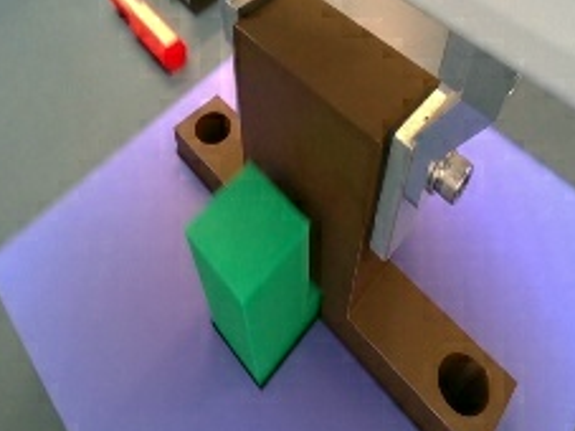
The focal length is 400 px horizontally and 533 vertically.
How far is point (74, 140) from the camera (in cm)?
30.0
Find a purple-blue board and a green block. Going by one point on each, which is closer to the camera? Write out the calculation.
Purple-blue board: pixel (130, 399), depth ≈ 16.3 cm
Green block: pixel (252, 272), depth ≈ 12.3 cm
Comparison: 12.3 < 16.3
Closer to the camera: green block
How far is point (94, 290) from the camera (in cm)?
18.4
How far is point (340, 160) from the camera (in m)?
0.127
